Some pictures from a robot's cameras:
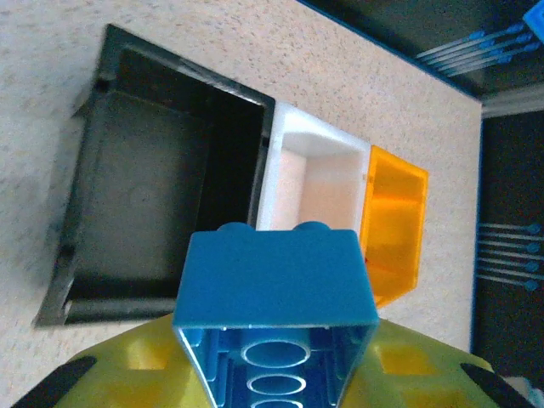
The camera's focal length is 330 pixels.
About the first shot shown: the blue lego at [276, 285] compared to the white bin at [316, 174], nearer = The blue lego
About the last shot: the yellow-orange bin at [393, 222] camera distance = 0.418 m
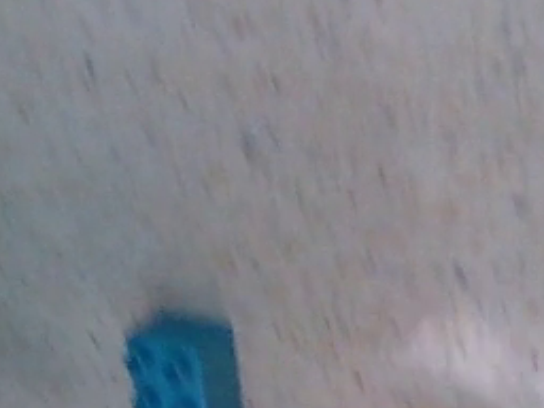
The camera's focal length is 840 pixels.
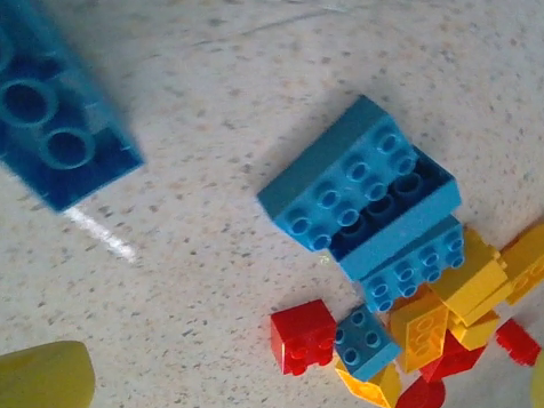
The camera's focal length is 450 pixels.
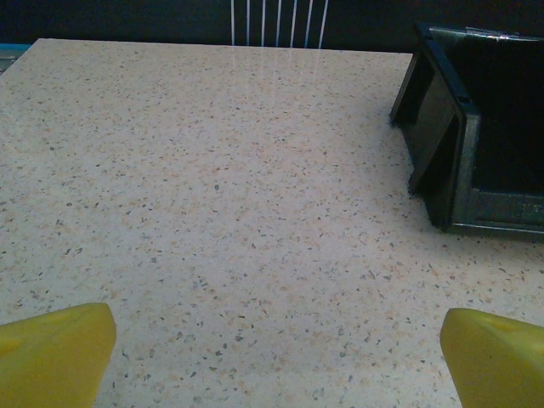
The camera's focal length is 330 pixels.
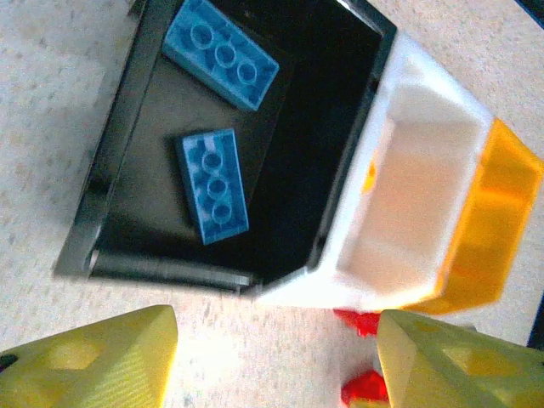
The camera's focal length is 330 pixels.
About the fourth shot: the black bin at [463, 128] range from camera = 0.183 m
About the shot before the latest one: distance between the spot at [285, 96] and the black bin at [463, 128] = 0.188 m
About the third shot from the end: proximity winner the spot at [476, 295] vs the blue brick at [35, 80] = The blue brick at [35, 80]
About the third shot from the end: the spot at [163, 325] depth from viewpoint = 0.218 m
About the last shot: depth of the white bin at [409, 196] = 0.277 m
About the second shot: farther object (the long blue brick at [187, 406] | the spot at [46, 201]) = The spot at [46, 201]
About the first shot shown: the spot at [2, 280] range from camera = 0.215 m
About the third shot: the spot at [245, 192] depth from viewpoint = 0.190 m
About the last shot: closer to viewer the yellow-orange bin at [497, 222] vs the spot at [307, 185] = The spot at [307, 185]
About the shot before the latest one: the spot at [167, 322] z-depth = 0.172 m
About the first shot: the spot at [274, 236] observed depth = 0.071 m
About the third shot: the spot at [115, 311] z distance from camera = 0.201 m
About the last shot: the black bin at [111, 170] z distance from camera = 0.122 m
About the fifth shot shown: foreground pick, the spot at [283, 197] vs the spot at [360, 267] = The spot at [283, 197]
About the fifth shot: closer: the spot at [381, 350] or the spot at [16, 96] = The spot at [381, 350]
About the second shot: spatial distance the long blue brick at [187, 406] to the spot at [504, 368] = 0.103 m
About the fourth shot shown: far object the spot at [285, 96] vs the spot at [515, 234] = The spot at [285, 96]
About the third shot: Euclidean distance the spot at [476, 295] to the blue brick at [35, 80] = 0.244 m
